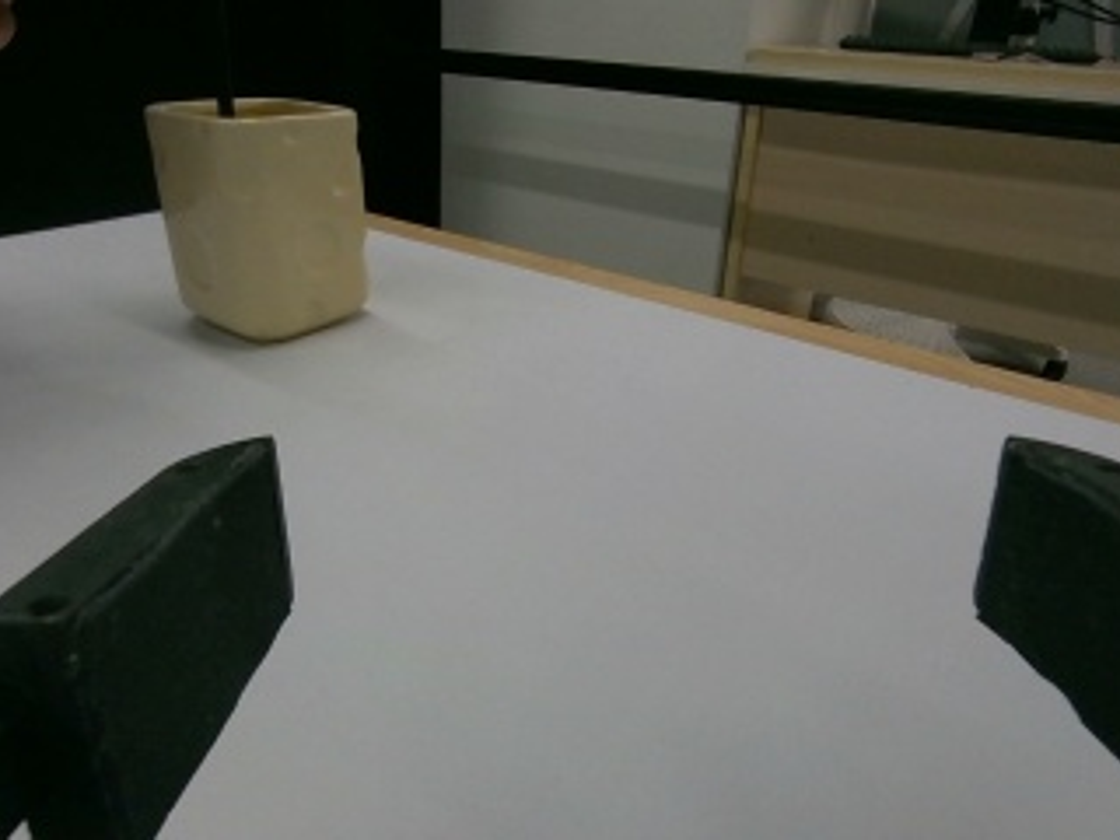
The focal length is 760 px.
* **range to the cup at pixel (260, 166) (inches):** 13.7
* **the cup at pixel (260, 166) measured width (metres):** 0.097
